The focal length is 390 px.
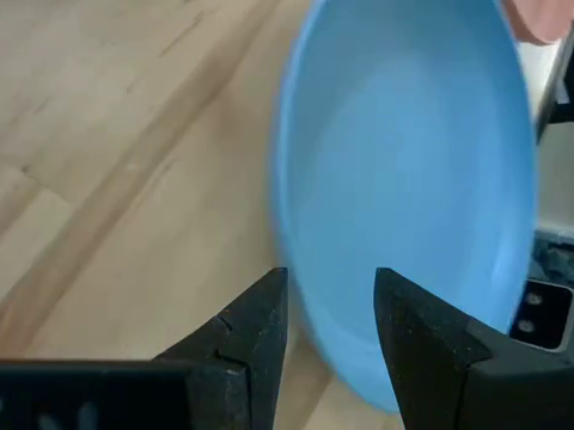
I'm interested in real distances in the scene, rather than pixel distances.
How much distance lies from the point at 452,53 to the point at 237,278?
0.526 feet

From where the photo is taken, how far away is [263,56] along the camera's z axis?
14.3 cm

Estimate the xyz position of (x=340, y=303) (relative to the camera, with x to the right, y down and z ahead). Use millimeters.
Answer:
(22, 37, 162)

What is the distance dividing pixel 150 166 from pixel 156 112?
0.054ft

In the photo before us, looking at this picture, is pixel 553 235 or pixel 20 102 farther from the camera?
pixel 553 235

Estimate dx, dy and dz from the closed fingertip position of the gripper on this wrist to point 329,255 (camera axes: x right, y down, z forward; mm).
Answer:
(3, -4, 50)

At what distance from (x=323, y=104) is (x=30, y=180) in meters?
0.101

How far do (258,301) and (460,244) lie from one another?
174 mm

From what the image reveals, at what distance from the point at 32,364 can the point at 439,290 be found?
0.203 meters

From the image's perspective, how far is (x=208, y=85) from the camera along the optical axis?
0.130 metres

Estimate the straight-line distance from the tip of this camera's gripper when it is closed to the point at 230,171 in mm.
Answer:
56

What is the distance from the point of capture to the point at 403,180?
19.0 cm

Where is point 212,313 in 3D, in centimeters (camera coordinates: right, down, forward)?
(-2.5, 3.4, 13.3)

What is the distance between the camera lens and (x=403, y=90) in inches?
7.29

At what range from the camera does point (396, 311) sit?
8.6 centimetres

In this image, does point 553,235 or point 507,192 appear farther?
point 553,235

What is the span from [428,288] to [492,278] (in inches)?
1.84

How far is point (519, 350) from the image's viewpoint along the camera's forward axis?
6.1 cm

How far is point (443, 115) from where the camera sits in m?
0.207

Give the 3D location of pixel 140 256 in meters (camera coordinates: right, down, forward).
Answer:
(-0.044, 0.012, 0.118)

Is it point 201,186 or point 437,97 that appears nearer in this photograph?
point 201,186

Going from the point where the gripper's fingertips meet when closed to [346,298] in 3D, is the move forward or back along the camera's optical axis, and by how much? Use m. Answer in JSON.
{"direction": "forward", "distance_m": 0.055}

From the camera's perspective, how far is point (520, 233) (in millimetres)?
223

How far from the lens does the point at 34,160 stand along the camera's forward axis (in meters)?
0.100

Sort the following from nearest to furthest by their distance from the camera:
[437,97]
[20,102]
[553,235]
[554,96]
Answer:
[20,102]
[437,97]
[554,96]
[553,235]

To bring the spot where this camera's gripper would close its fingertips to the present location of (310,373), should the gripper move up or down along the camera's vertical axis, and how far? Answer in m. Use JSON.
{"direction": "down", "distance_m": 0.047}

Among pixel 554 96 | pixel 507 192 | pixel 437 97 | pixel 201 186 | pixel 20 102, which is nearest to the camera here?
pixel 20 102
